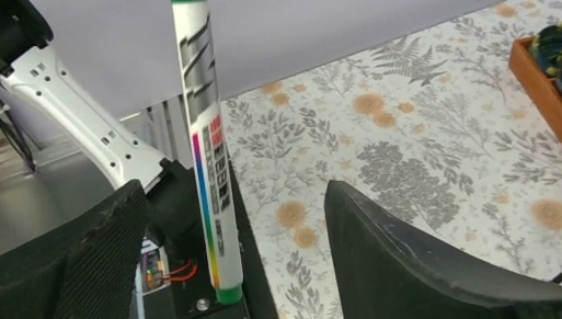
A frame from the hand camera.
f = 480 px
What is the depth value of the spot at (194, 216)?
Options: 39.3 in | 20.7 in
20.7 in
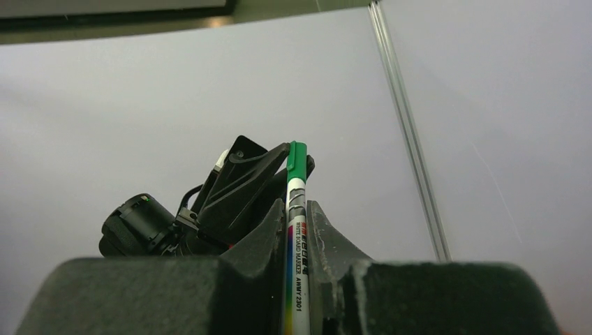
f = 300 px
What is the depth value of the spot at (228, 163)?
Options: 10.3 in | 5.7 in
10.3 in
